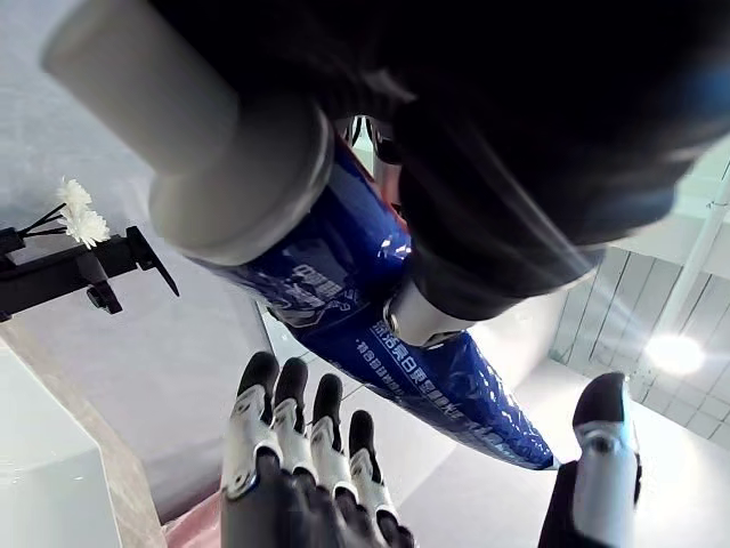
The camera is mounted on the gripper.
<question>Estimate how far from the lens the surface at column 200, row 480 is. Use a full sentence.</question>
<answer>From where the picture was taken, the surface at column 200, row 480 is about 0.716 metres away.</answer>
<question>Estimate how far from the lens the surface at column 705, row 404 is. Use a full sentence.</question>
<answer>From where the picture was taken, the surface at column 705, row 404 is about 1.586 metres away.</answer>
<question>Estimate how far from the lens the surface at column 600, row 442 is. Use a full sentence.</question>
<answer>From where the picture was taken, the surface at column 600, row 442 is about 0.079 metres away.</answer>
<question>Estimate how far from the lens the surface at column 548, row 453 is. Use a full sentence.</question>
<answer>From where the picture was taken, the surface at column 548, row 453 is about 0.150 metres away.</answer>
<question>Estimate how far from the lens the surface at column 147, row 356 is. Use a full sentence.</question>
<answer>From where the picture was taken, the surface at column 147, row 356 is about 0.556 metres away.</answer>
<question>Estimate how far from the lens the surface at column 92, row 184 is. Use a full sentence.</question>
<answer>From where the picture was taken, the surface at column 92, row 184 is about 0.434 metres away.</answer>
